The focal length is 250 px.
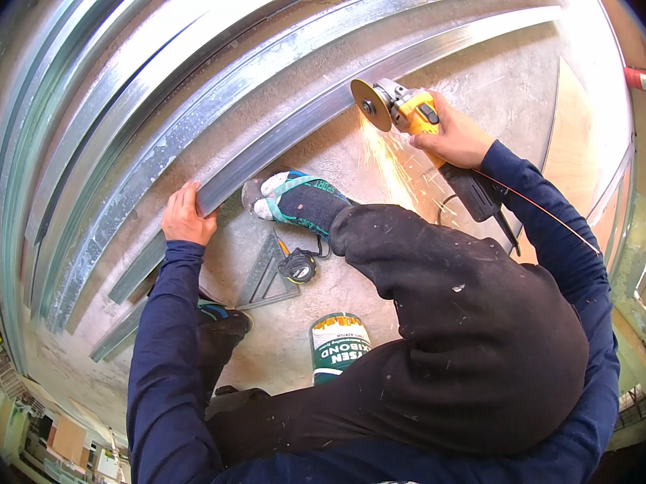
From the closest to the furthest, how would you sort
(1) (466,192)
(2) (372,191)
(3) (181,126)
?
(1) (466,192) → (3) (181,126) → (2) (372,191)

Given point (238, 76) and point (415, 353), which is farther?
point (238, 76)

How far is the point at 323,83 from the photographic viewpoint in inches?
15.47

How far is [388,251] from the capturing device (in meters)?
0.287

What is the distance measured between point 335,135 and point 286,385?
2.797 feet

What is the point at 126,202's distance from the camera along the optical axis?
38.3cm

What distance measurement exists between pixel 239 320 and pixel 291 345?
0.223m

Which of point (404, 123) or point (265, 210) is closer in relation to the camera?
point (404, 123)

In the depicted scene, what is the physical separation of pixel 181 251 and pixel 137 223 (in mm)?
194

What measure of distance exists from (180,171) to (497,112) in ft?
2.482

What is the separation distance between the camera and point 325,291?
631 millimetres

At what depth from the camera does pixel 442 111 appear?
11.00 inches

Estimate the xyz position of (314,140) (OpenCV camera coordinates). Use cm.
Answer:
(-1.5, -19.2, 44.6)

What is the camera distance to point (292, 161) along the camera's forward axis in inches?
18.20

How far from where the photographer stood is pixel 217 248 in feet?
1.719

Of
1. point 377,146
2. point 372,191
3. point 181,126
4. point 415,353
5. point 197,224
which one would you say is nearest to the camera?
point 415,353

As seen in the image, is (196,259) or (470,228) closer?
(196,259)

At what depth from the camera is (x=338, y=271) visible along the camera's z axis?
608mm

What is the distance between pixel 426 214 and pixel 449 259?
1.256 feet

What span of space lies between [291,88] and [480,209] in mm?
377

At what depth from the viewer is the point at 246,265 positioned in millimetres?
560

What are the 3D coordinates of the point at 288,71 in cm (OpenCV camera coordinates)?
(-6.0, -31.1, 37.3)

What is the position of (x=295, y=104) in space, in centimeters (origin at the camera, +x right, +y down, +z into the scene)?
(-4.9, -25.2, 40.5)
